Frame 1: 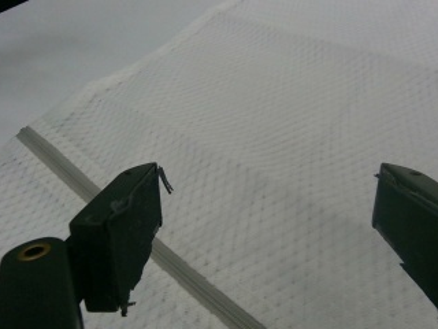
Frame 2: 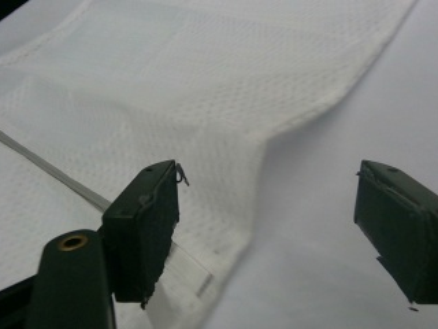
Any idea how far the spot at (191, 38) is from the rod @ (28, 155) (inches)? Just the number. 7.2
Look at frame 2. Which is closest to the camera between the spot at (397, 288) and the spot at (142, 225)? spot at (142, 225)
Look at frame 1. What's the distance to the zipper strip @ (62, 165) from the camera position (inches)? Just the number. 9.0
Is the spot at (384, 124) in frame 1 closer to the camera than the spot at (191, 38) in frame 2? Yes
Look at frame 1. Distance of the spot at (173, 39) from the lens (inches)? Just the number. 12.6
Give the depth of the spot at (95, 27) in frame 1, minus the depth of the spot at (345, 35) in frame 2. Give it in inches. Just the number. 5.1
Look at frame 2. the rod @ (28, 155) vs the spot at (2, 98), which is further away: spot at (2, 98)
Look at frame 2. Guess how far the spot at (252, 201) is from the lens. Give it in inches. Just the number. 7.2
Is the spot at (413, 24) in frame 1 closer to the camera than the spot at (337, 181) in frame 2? No
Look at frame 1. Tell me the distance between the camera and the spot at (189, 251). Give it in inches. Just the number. 6.7
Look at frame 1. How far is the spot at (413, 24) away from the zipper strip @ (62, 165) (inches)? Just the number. 13.1
